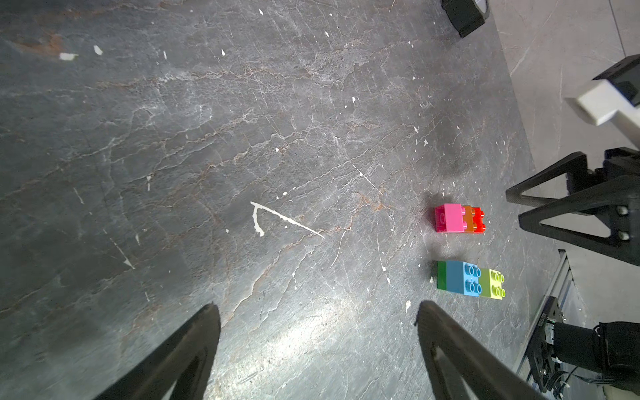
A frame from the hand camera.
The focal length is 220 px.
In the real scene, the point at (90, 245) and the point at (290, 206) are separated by 11.7 centimeters, point to point.
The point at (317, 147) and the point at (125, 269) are 15.5 centimeters apart.
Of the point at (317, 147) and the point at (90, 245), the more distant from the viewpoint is the point at (317, 147).
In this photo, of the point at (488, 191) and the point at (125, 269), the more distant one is the point at (488, 191).
